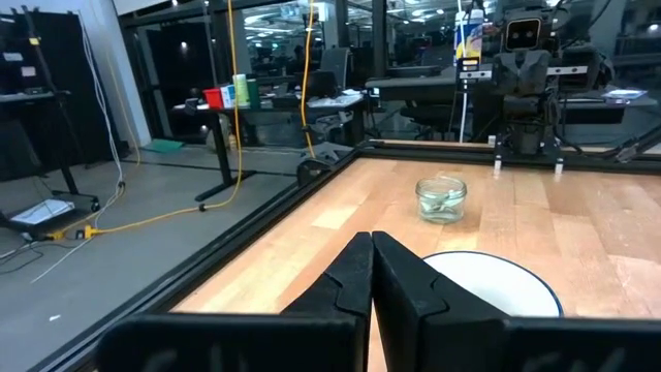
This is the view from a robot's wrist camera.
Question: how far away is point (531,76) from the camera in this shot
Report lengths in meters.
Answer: 0.47 m

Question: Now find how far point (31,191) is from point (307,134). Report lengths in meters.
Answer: 3.09 m

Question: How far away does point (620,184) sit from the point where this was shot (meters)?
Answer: 0.56 m

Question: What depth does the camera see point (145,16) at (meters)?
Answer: 4.09 m

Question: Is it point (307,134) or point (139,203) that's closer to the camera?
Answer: point (307,134)

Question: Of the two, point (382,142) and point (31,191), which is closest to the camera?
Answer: point (382,142)

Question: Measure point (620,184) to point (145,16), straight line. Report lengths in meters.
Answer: 5.00 m

